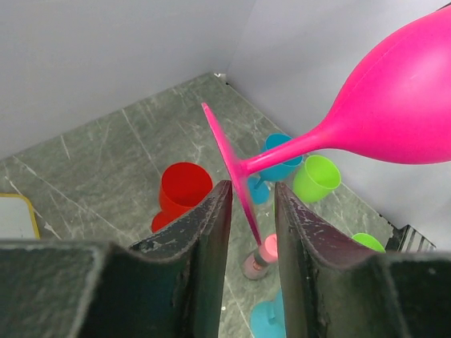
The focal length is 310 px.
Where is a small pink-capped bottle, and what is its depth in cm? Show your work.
Location: (255, 267)
Endpoints: (255, 250), (270, 264)
Size in pixels = √((270 − 255)² + (264 − 250)²) = 21 px
Actual size ≈ 3.6 cm
Depth = focal length × actual size / size in pixels = 310 × 3.6 / 21 = 53.1 cm
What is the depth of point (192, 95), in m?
0.877
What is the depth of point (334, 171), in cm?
66.5
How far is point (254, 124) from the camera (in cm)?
90.1
